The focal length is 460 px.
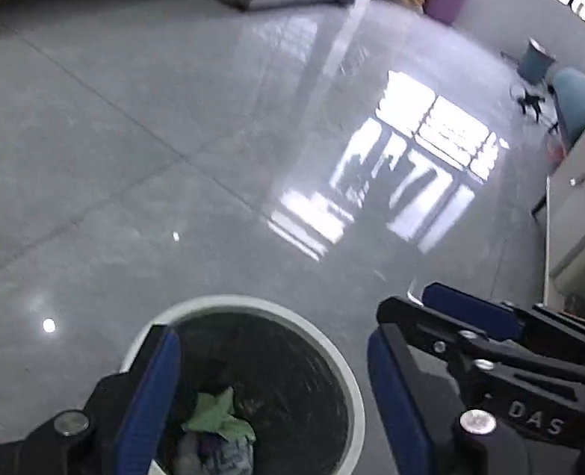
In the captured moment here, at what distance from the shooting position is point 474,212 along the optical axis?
1.37m

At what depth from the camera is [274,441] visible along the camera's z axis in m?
0.55

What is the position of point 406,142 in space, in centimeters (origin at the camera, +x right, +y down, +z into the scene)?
(39.1, -32.1, 151.0)

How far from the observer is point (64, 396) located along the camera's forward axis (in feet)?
1.93

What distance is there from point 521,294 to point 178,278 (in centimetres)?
92.7

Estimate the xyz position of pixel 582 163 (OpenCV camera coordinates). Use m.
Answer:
(0.857, -0.207, 1.147)

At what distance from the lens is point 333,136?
4.443 ft

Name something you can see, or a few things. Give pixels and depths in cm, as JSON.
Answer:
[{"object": "white-rimmed trash bin", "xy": [341, 399], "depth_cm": 47.4}, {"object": "green wrapper", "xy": [218, 418], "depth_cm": 55.2}, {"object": "floor", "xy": [132, 160], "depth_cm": 97.5}]

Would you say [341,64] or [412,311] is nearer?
[412,311]

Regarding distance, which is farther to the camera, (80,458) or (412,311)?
(412,311)

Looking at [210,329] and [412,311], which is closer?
[412,311]

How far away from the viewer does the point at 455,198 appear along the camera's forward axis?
4.533 ft

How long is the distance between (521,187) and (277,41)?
1136mm

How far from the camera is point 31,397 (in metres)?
0.56

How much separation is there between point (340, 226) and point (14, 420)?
2.629 feet

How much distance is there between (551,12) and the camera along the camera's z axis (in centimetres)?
294.3

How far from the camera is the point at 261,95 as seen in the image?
4.522ft

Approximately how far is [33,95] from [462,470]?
1.23 m
